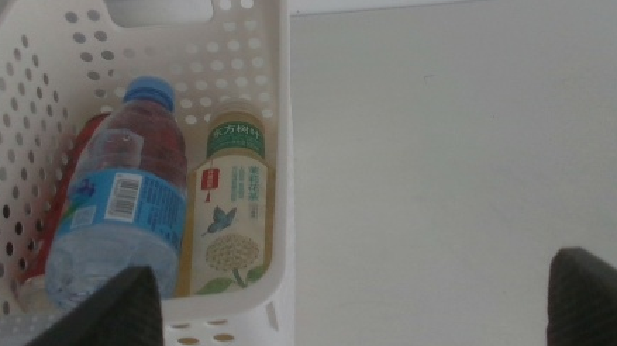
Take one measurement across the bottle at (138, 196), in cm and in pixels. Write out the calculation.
True size ≈ 6.1 cm
Edges: (69, 187), (185, 203)
Size in the image = √((185 - 69)² + (203 - 187)²) = 117 px
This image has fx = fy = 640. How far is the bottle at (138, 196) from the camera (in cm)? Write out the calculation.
Distance = focal length · true size / size in the image = 640 · 6.1 / 117 = 33.4 cm
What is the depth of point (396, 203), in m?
0.448
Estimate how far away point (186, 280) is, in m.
0.343
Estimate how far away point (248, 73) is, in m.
0.462
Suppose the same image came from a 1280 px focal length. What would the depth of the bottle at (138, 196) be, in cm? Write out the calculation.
Distance = focal length · true size / size in the image = 1280 · 6.1 / 117 = 66.7 cm
